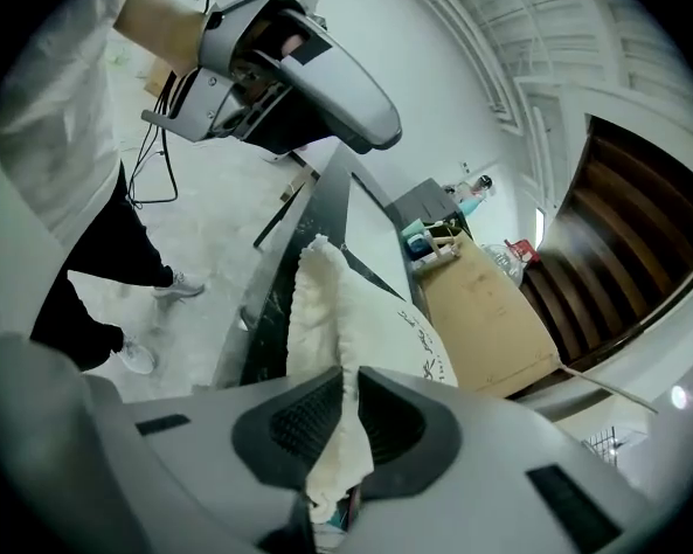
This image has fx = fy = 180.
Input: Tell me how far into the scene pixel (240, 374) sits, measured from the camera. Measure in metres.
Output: About 0.106 m
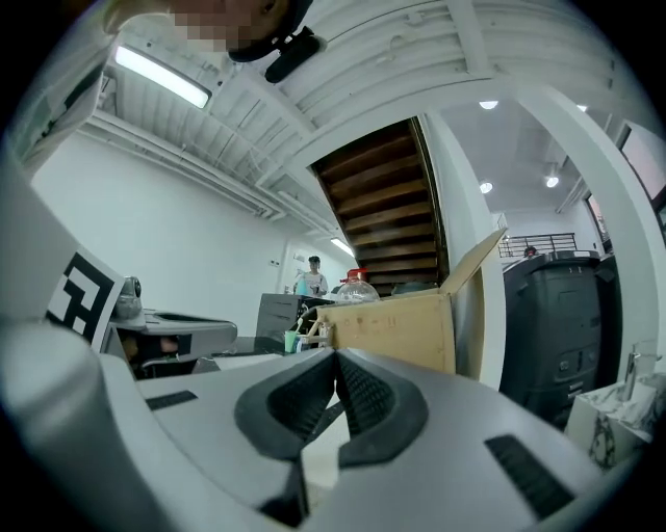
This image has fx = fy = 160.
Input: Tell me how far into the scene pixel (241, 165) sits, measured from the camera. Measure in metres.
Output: About 1.797 m
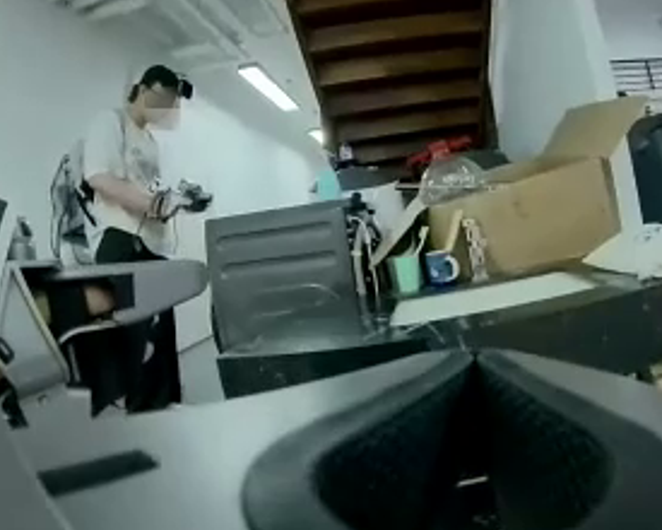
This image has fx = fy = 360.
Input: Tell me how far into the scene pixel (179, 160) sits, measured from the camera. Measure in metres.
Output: About 3.028 m
